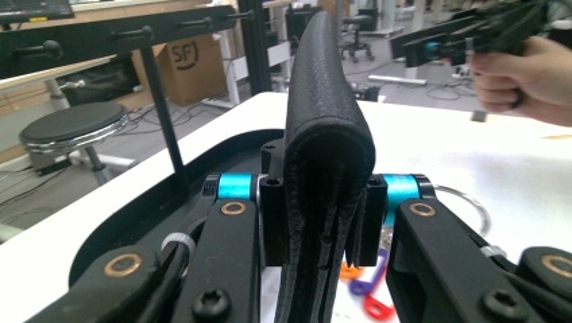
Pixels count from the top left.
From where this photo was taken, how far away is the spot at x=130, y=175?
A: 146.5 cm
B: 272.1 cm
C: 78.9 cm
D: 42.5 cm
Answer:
D
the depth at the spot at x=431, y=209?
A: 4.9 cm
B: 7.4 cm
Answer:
B
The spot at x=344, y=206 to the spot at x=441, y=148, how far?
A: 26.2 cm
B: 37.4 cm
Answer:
B
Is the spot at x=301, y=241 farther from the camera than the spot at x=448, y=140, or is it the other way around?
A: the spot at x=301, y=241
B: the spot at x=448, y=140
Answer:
B
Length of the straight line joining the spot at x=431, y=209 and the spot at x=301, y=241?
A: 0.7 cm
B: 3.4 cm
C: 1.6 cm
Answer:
B
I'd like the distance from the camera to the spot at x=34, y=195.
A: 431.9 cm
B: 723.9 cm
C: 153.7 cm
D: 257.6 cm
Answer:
C
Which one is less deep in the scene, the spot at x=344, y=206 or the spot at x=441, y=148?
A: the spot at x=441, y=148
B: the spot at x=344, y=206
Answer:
B
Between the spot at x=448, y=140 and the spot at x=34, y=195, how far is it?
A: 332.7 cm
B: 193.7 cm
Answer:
B
